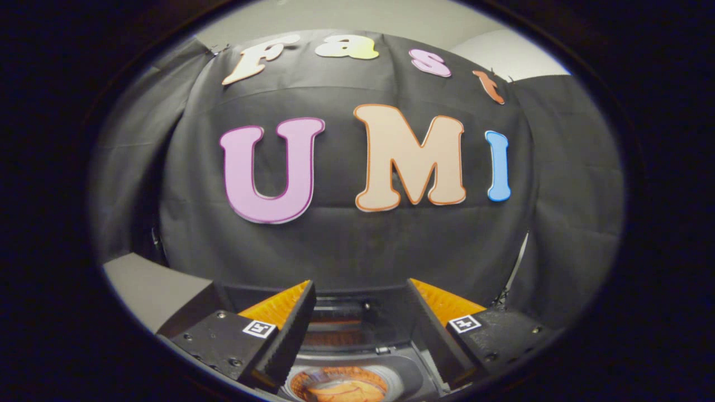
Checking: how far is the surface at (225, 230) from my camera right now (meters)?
0.40 meters
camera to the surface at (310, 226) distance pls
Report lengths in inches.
17 inches
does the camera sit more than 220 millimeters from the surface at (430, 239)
yes
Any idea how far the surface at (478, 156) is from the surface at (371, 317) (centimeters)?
59 centimeters
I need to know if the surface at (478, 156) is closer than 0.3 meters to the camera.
no
